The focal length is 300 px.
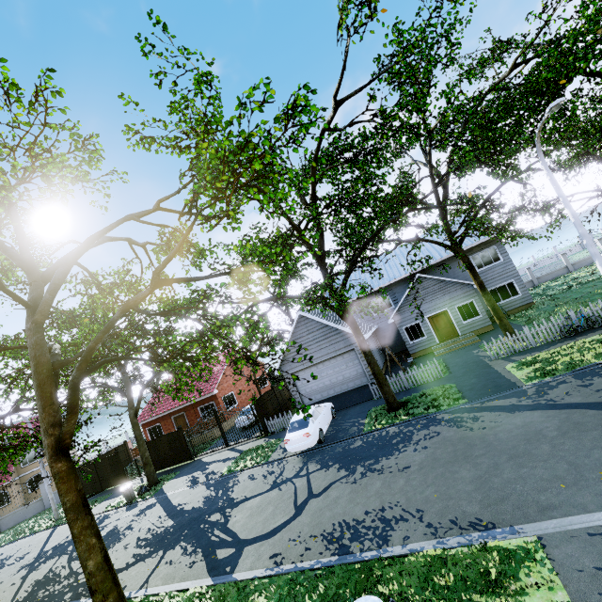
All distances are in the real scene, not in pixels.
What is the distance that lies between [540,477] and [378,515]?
12.9 ft

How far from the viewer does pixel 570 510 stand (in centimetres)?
577

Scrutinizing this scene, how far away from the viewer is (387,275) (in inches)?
1067

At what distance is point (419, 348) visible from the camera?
23078 millimetres

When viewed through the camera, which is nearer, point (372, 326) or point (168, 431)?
point (372, 326)

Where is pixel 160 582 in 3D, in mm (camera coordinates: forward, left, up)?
(9148, 4274, -8562)

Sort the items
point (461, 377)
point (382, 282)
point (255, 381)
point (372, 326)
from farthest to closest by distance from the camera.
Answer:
point (382, 282), point (372, 326), point (255, 381), point (461, 377)

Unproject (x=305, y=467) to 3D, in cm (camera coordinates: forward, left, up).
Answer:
(1287, -18, -710)

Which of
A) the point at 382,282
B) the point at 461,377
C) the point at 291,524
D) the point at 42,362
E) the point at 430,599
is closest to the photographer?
the point at 430,599

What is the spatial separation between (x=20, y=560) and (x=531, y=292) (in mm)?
43370

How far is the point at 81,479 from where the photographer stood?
25.9m

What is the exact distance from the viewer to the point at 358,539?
24.2 feet

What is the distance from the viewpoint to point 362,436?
13477 millimetres

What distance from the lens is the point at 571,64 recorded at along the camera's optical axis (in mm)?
11070

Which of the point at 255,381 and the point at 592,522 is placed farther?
the point at 255,381

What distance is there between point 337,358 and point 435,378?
20.5 feet

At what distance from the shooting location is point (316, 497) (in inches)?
397

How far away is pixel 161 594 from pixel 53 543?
48.7 ft

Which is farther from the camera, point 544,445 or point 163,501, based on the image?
point 163,501

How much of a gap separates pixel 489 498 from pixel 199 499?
41.8 ft

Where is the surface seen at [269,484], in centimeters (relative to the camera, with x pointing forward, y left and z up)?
(1262, 132, -771)

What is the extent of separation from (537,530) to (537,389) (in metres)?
6.73

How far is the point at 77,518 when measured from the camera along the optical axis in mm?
7105
